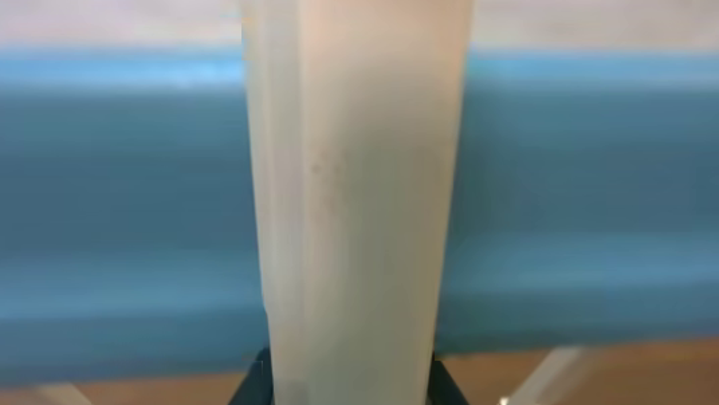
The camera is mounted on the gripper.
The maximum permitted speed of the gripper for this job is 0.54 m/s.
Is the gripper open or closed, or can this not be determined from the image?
This cannot be determined with certainty, because a large pale object at close range hides most of the gripper.
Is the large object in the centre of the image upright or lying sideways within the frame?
It appears upright in the frame.
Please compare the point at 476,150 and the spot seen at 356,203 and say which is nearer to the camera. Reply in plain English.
Checking the point at 476,150 against the spot seen at 356,203, the one with less depth is the spot seen at 356,203.
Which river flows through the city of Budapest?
The Danube
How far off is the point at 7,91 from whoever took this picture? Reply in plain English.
Measured from the camera, the point at 7,91 is 8.7cm away.
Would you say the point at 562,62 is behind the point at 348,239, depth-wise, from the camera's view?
Yes
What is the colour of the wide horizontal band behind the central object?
Blue
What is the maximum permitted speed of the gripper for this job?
0.54 m/s
